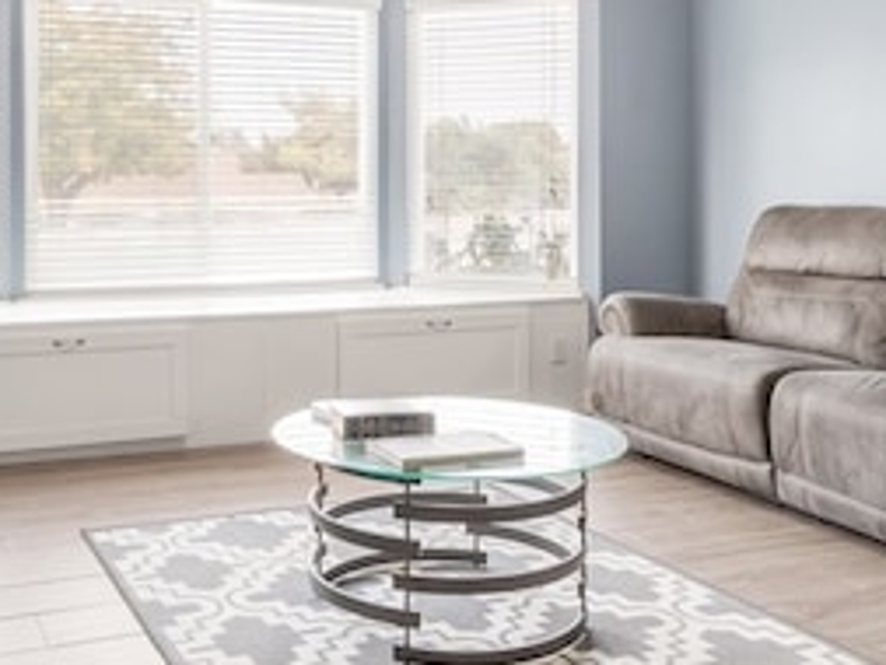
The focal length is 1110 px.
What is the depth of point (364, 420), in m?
2.93
